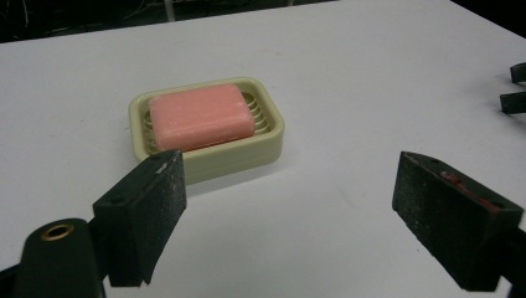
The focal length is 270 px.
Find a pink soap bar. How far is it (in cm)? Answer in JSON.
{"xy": [201, 117], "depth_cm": 20.8}
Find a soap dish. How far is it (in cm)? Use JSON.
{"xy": [225, 158], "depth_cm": 21.3}
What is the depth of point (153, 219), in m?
0.073
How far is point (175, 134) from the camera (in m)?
0.197
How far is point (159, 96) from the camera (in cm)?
21.9
